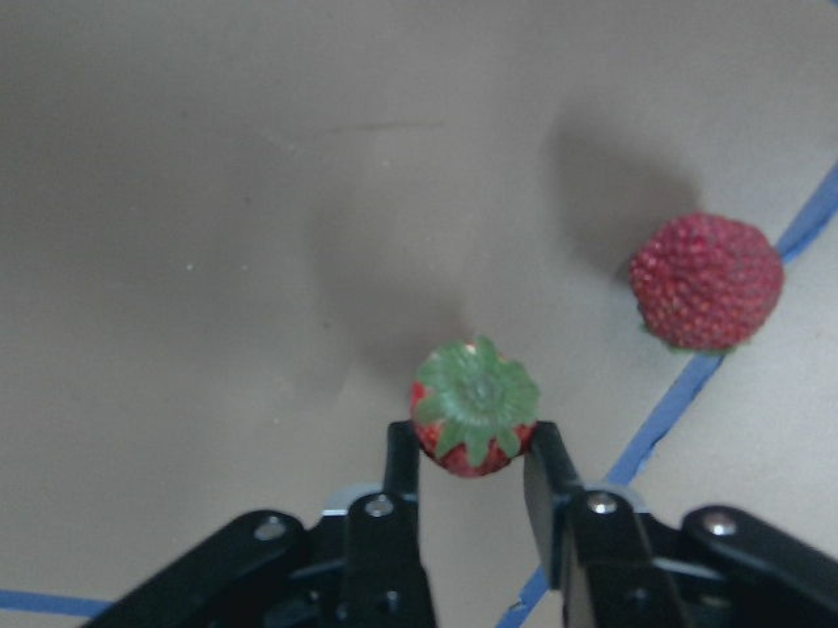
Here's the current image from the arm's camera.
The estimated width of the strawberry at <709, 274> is 3 cm.
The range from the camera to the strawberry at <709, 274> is 13 cm.
